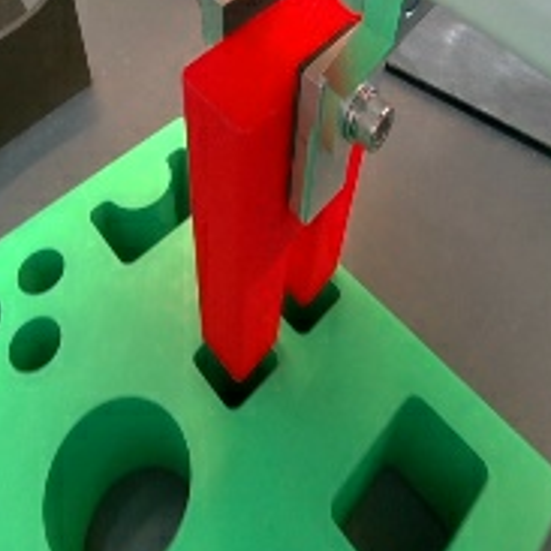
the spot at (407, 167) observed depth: 33.3cm.
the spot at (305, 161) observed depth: 12.5cm.
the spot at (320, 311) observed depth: 23.1cm.
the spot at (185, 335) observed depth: 20.0cm.
